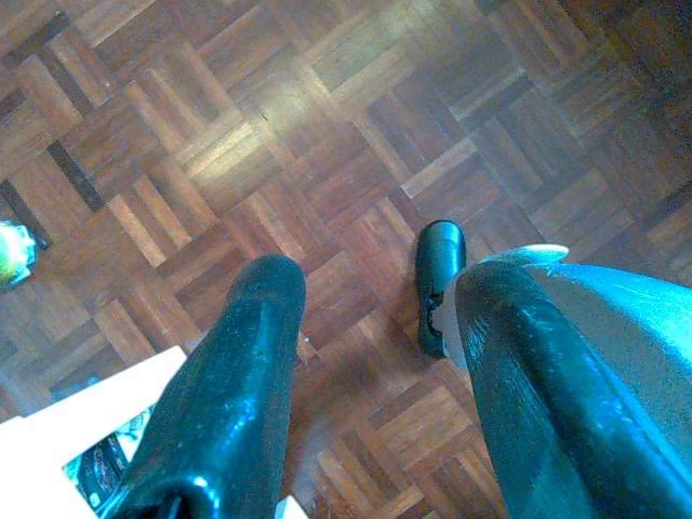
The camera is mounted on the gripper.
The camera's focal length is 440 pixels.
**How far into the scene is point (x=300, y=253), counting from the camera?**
approx. 67.2 cm

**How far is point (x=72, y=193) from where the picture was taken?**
approx. 68.7 cm

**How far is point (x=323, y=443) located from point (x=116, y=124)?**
approx. 59.2 cm

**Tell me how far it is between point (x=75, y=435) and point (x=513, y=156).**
approx. 63.8 cm

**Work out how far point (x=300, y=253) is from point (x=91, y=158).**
approx. 36.1 cm

